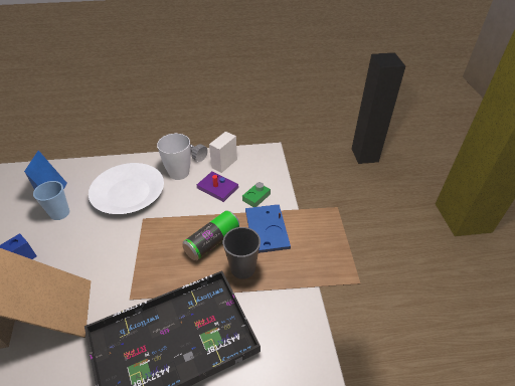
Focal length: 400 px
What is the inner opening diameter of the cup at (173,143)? 0.08 m
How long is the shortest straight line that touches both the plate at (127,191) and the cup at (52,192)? 0.05 m
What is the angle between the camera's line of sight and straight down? 45°
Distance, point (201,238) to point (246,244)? 0.10 m
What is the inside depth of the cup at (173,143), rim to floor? 0.10 m
